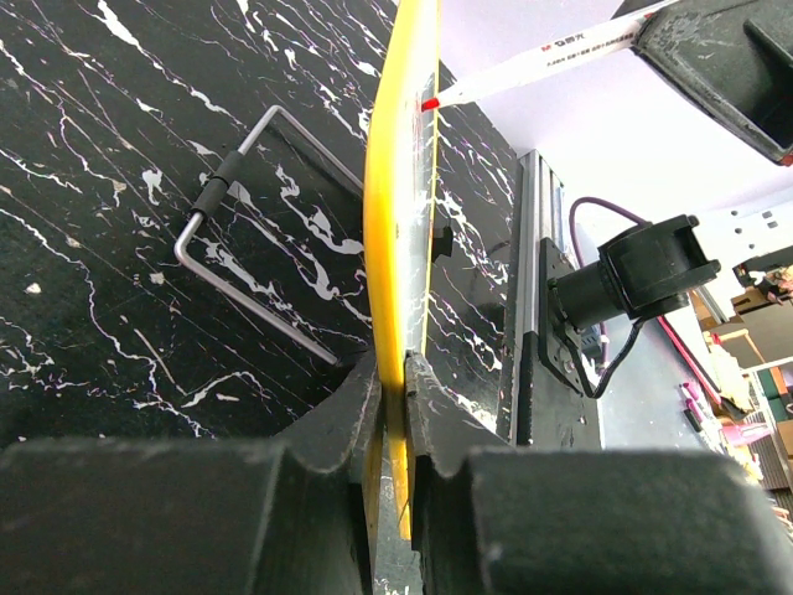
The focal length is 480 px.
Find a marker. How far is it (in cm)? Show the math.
Pixel: (563, 55)
Edge pixels: (545, 43), (556, 73)
Apparent size = √((556 - 545)² + (73 - 43)²) = 32 px
Physical size ≈ 1.0 cm
Distance from the camera = focal length · physical size / apparent size = 480 · 1.0 / 32 = 15.0 cm
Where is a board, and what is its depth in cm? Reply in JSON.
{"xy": [403, 133], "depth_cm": 9.2}
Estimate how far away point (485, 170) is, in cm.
57.1
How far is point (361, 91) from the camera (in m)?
0.433
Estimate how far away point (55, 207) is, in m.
0.204
